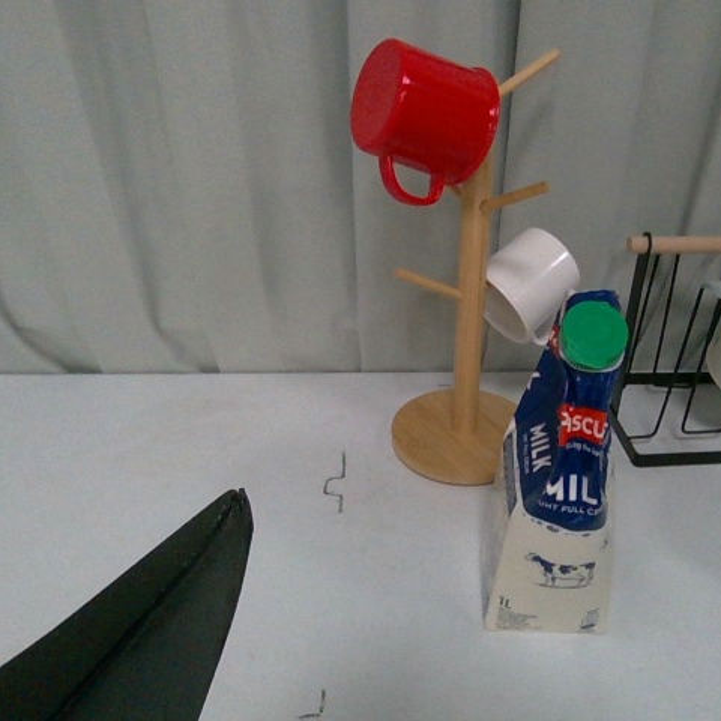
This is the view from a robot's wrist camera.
Query: Under the rule 'ignore the small white cup at (532, 274) unless it is the farther of it and the green cap at (592, 338) from the lens', is the small white cup at (532, 274) ignored?
Result: no
Query: Setting something down next to the wooden mug tree at (446, 431) but not between the green cap at (592, 338) and the wooden mug tree at (446, 431), which side of the wooden mug tree at (446, 431) should it go, left or right?
Result: left
Query: If the wooden mug tree at (446, 431) and the green cap at (592, 338) traded places, would the green cap at (592, 338) end up to the right or left of the wooden mug tree at (446, 431)?
Result: left
Query: By the rule that equal-sized things look smaller with distance, which of two equal-sized objects at these positions would seem smallest, the wooden mug tree at (446, 431) or the green cap at (592, 338)?
Result: the wooden mug tree
Query: For someone standing in front of the camera and facing it, is the small white cup at (532, 274) to their left or right?
Result: left
Query: If y coordinates were measured upward from the bottom edge of the photo, which of the small white cup at (532, 274) or the wooden mug tree at (446, 431) would have the larger y?
Result: the small white cup
